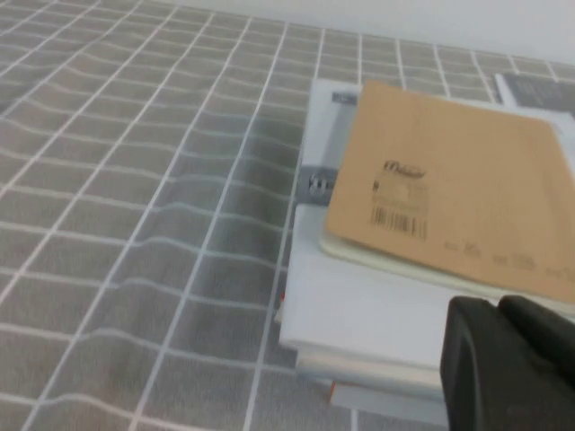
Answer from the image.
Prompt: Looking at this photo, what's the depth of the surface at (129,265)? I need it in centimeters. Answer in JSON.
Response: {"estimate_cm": 32.7}

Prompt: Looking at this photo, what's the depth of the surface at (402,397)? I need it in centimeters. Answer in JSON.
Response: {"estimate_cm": 24.7}

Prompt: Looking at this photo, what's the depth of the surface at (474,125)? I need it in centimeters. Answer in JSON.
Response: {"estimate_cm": 38.8}

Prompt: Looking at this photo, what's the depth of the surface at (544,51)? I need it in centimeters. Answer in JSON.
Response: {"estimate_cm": 72.1}

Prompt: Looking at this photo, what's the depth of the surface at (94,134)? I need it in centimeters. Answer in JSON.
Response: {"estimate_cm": 45.0}

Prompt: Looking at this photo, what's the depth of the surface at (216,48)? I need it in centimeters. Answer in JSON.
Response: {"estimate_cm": 63.5}

